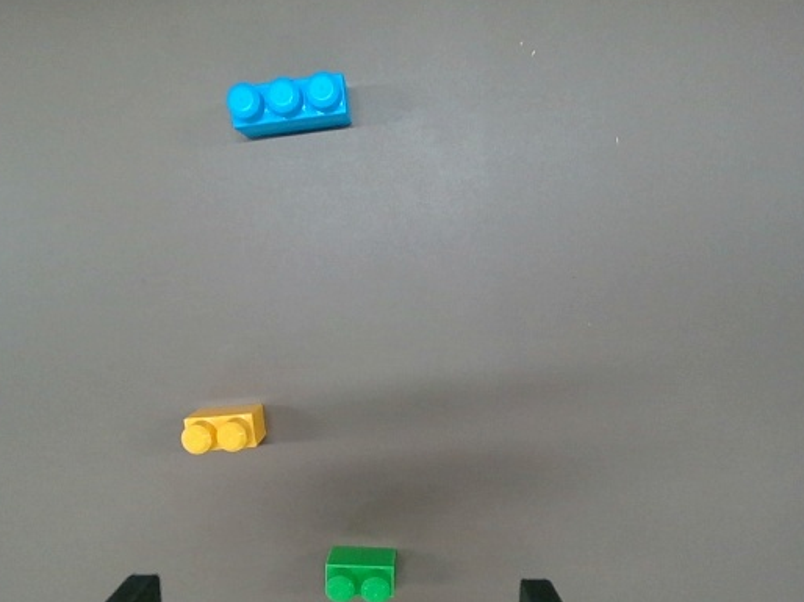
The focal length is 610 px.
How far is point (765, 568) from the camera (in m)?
0.571
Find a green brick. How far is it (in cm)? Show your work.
Pixel: (362, 573)
Edge pixels: (325, 573), (394, 577)
Apparent span = √((394 − 325)² + (577 − 573)²) = 69 px
True span ≈ 6.2 cm
Depth = focal length × true span ÷ apparent span = 610 × 6.2 ÷ 69 = 54.8 cm
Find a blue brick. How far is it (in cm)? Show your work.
Pixel: (285, 105)
Edge pixels: (230, 113), (348, 97)
Apparent span = √((348 − 230)² + (113 − 97)²) = 119 px
True span ≈ 9.6 cm
Depth = focal length × true span ÷ apparent span = 610 × 9.6 ÷ 119 = 49.2 cm
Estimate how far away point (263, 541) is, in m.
0.592
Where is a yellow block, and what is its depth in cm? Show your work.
Pixel: (218, 429)
Edge pixels: (182, 432), (265, 426)
Apparent span = √((265 − 182)² + (432 − 426)²) = 83 px
True span ≈ 7.1 cm
Depth = focal length × true span ÷ apparent span = 610 × 7.1 ÷ 83 = 52.2 cm
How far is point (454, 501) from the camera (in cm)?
57.5
